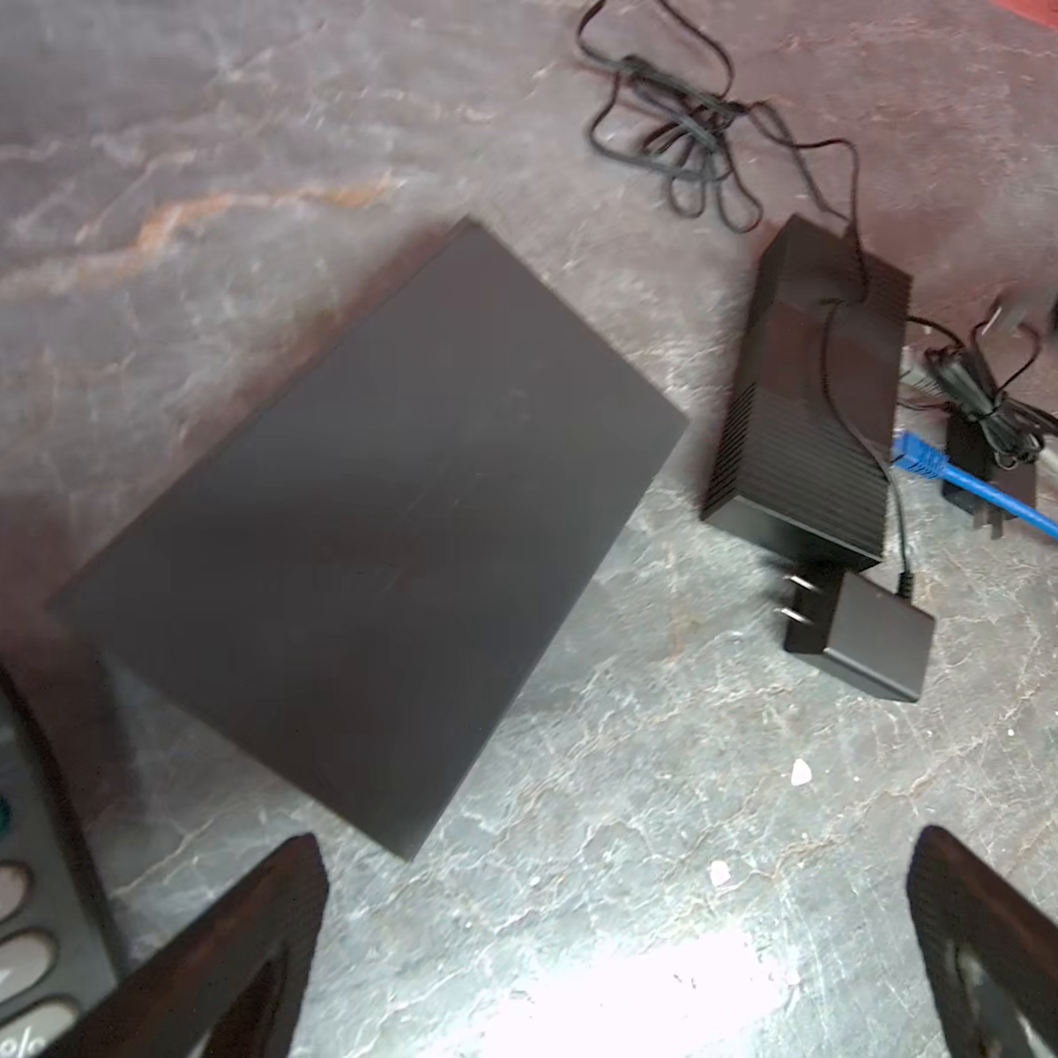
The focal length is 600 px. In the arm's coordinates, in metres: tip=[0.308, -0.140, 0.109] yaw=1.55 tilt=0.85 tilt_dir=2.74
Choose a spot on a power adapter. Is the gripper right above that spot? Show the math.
Power adapter: pixel (860, 633)
Spot straight below the gripper: (480, 801)
Offset right in the picture ≈ 0.136 m
Offset up in the picture ≈ 0.052 m
Picture right, in the arm's axes = (cos(yaw), sin(yaw)) = (cos(1.55), sin(1.55)) = (0.021, 1.000)
Picture up, in the arm's axes = (-sin(yaw), cos(yaw)) = (-1.000, 0.021)
Move = offset right × picture right + offset up × picture up = 0.136 × (0.021, 1.000) + 0.052 × (-1.000, 0.021) = (-0.049, 0.137) m
Goal = tip + move = (0.308, -0.140) + (-0.049, 0.137) = (0.259, -0.003) m
Distance to move = √((-0.049)² + 0.137²) = 0.145 m
Lined up (within 0.02 m)? 0.145 ≥ 0.02, so no
